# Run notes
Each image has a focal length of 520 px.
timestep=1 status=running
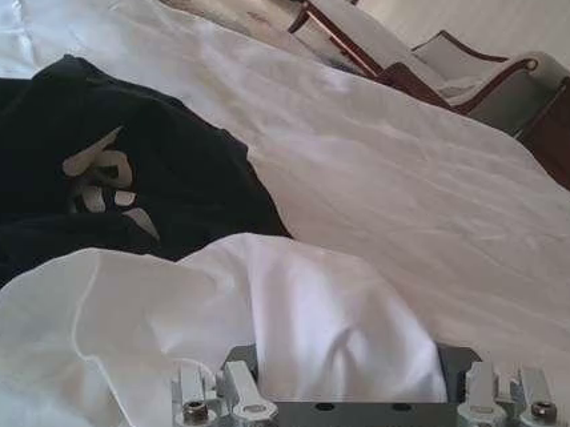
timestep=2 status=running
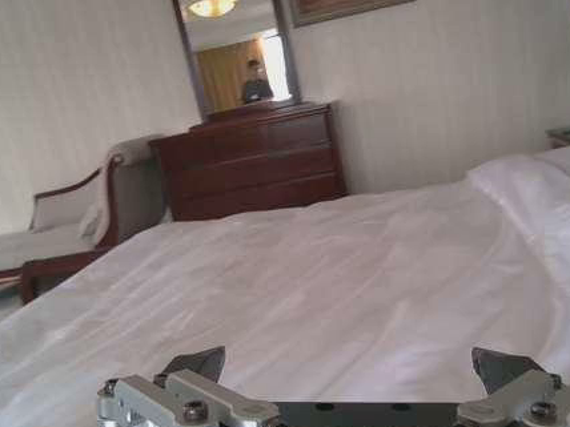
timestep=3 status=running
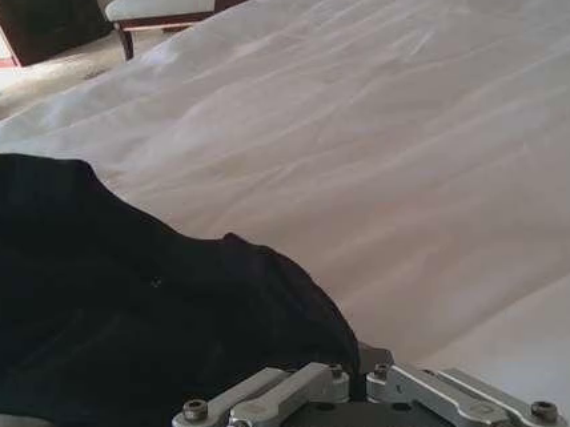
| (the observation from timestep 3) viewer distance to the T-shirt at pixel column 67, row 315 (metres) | 0.263 |
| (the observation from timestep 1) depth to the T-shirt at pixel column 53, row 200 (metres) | 0.333 |
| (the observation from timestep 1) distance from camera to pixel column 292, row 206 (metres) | 0.524 |
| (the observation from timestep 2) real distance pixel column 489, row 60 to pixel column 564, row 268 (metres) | 2.898 |
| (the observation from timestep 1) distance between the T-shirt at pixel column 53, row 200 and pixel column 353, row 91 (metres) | 0.729 |
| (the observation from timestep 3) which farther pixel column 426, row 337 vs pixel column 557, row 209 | pixel column 557, row 209 |
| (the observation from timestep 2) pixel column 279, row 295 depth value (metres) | 0.978 |
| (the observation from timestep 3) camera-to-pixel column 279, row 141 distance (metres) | 0.476 |
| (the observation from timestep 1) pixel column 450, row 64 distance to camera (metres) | 3.719 |
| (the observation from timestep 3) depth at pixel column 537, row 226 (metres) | 0.299 |
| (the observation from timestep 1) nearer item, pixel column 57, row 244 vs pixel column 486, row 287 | pixel column 57, row 244 |
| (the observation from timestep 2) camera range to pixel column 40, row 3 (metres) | 3.726 |
